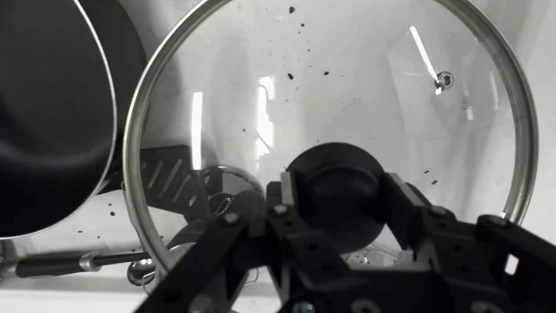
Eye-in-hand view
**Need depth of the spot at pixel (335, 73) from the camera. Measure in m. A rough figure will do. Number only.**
0.32

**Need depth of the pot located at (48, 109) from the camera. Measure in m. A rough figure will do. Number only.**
0.33

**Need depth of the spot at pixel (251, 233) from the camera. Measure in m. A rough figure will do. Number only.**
0.12

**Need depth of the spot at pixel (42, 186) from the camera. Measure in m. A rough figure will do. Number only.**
0.33

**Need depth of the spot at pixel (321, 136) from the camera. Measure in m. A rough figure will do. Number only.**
0.34

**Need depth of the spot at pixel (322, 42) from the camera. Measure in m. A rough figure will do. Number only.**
0.31

